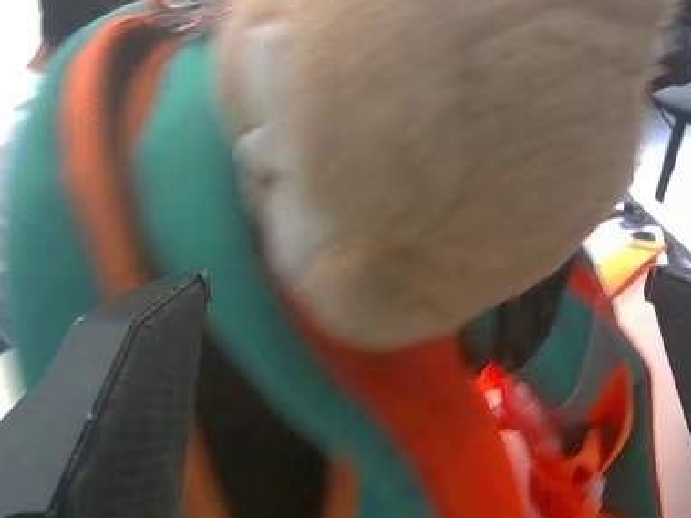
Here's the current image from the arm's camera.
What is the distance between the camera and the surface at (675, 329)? 0.099 m
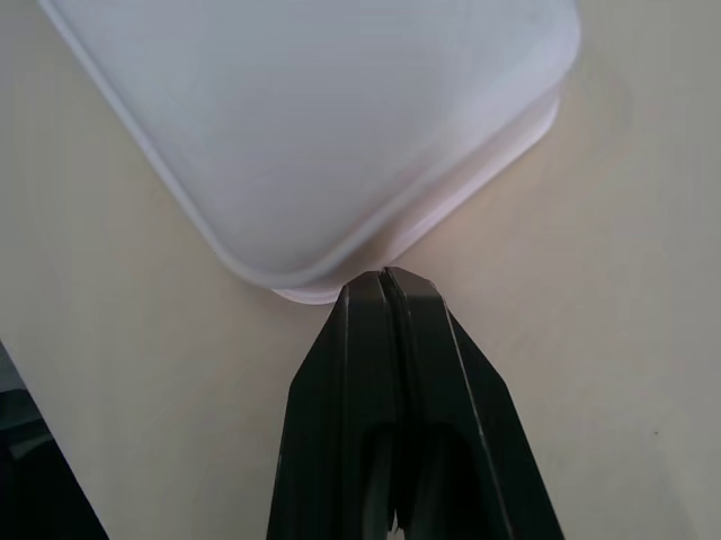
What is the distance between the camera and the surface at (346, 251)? 0.095 m
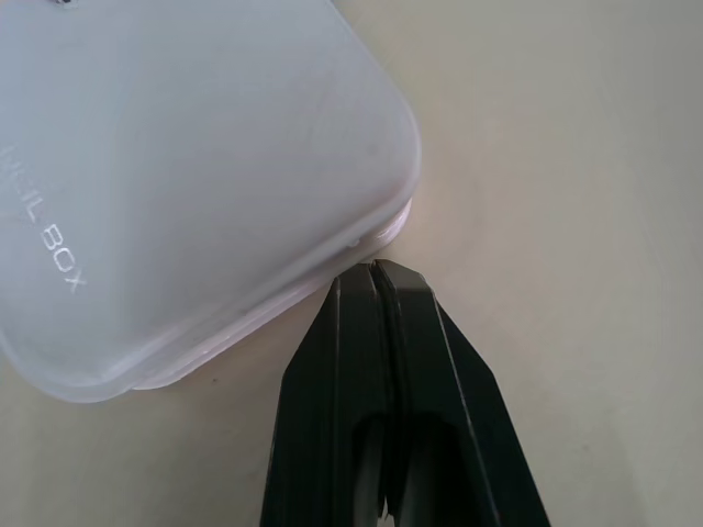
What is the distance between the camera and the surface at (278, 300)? 0.088 m
